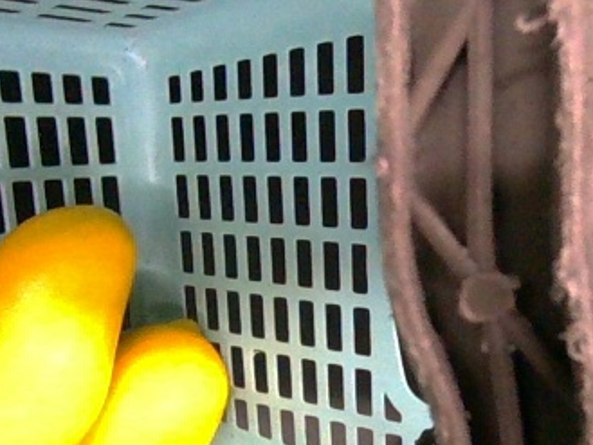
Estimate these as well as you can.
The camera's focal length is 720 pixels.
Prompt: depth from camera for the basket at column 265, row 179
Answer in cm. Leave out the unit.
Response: 29.9

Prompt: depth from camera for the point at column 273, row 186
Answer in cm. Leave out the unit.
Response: 29.7

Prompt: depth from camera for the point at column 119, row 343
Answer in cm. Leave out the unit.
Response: 30.4

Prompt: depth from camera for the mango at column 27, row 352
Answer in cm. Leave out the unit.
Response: 24.7

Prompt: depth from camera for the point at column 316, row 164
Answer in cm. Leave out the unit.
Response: 28.0

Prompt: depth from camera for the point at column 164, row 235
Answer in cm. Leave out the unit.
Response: 34.6

